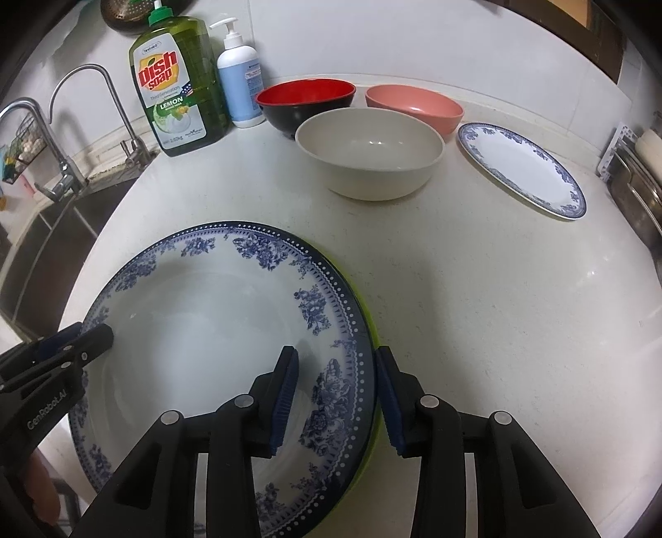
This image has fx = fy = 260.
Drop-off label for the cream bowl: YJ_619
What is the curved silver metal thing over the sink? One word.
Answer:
Faucet
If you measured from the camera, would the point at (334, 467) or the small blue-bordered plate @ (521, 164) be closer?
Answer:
The point at (334, 467).
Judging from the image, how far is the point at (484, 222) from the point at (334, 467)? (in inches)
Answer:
8.8 in.
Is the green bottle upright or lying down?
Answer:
The green bottle is standing upright.
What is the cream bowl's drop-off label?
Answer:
The cream bowl's drop-off label is YJ_619.
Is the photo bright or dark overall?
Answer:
Fairly bright
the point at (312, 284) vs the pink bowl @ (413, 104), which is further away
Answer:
The pink bowl @ (413, 104).
